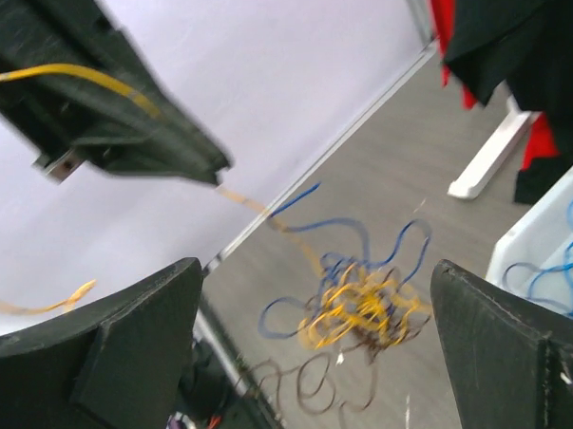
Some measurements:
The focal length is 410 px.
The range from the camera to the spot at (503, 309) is 9.0 cm.
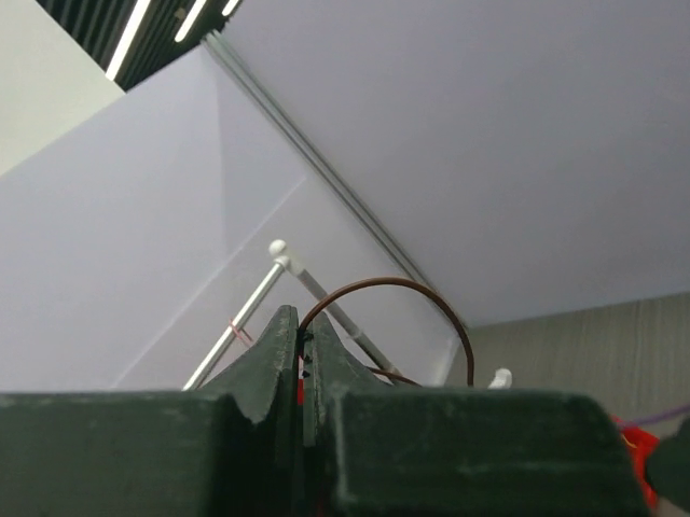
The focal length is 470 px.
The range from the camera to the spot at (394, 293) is 114.8 cm.
